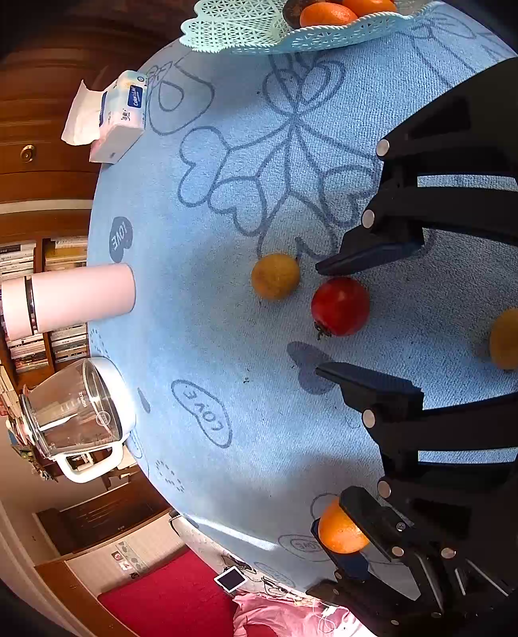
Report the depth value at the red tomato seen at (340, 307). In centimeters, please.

10.8

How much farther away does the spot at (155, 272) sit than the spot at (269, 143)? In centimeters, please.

9.2

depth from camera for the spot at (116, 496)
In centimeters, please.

308.7

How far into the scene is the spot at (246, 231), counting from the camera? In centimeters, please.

15.4

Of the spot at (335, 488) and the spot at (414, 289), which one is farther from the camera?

spot at (335, 488)

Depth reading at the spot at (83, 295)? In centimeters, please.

20.7

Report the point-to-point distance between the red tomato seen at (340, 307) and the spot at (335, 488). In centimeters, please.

14.2

